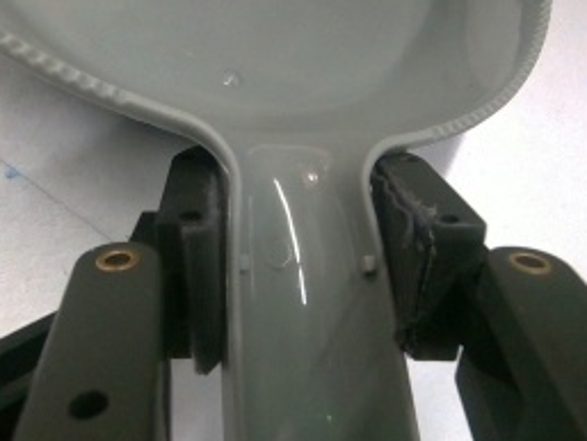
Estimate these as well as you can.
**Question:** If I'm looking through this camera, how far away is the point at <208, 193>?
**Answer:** 87 mm.

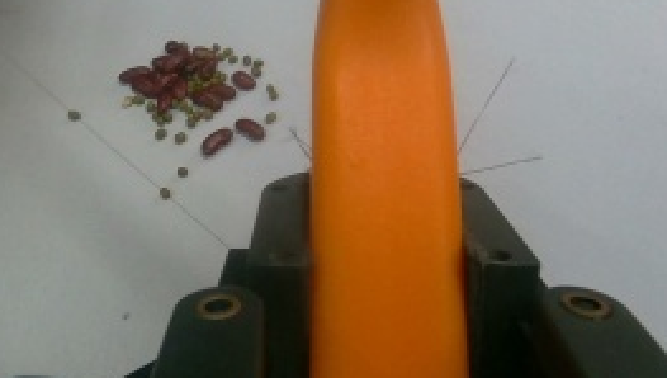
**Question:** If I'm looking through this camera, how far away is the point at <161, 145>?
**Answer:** 255 mm.

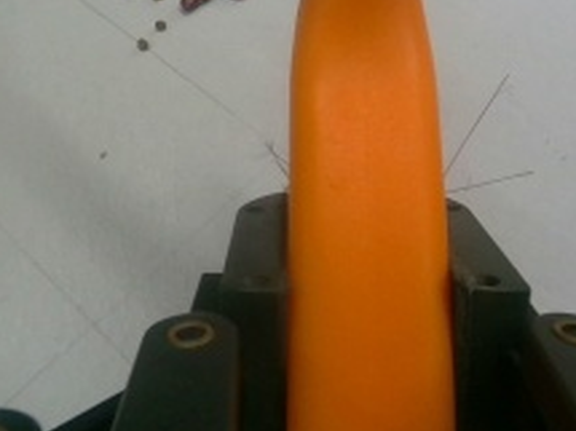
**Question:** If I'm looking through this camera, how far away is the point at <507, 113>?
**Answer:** 231 mm.

